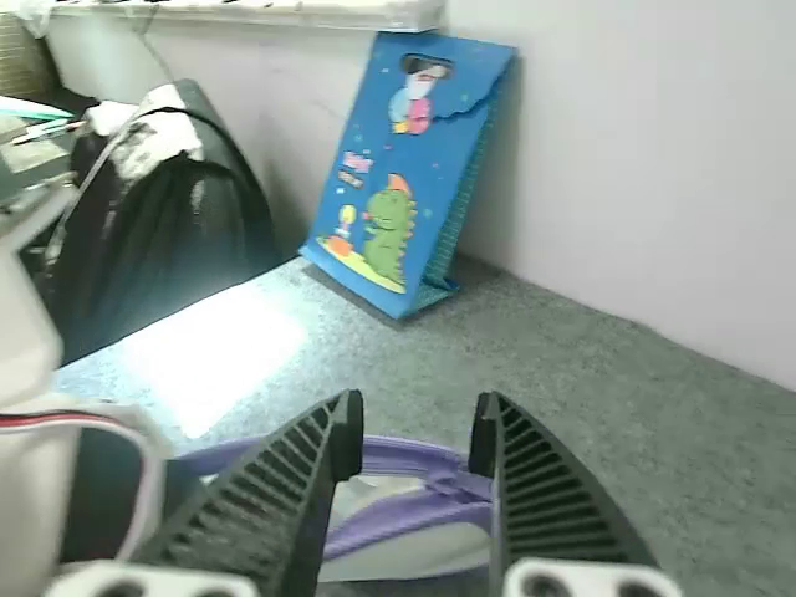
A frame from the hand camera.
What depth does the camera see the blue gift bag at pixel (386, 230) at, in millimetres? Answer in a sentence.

The distance from the camera to the blue gift bag at pixel (386, 230) is 582 mm.

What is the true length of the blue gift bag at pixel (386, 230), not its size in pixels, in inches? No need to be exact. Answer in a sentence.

From one end to the other, the blue gift bag at pixel (386, 230) is roughly 11 in.

